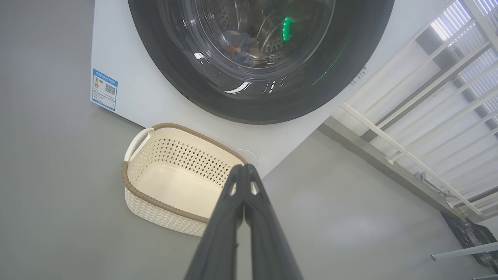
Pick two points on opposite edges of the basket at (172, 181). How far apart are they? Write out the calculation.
Actual span ≈ 23.1 cm
Opposite edges: (152, 222), (198, 134)
Span in the image = √((198 - 152)² + (222 - 134)²) = 99 px
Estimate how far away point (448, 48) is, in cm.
107.8
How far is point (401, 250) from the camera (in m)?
0.911
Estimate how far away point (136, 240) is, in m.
0.392
